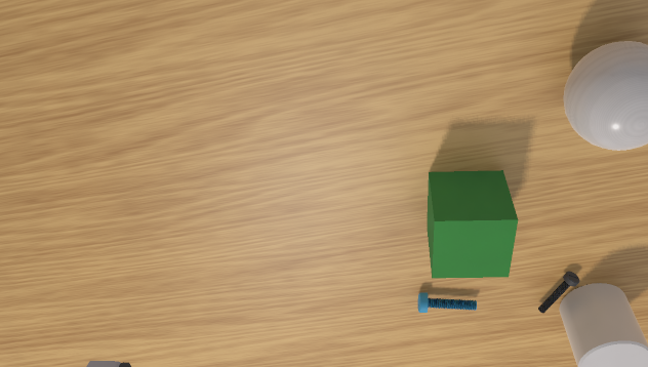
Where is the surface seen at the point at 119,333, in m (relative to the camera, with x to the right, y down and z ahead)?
(-0.174, 0.129, 0.481)

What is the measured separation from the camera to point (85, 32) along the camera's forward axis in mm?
311

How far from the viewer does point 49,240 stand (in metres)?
0.416

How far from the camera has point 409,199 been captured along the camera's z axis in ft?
1.194

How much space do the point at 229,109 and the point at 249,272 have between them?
14.3 centimetres

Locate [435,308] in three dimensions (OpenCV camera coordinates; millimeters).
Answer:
(90, 100, 430)

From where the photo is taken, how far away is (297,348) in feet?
1.560

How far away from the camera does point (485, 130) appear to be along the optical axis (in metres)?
0.326

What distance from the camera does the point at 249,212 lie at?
38.3 centimetres

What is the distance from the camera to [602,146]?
27.3 cm

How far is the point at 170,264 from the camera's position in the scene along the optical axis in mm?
422

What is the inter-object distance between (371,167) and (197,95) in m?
0.116
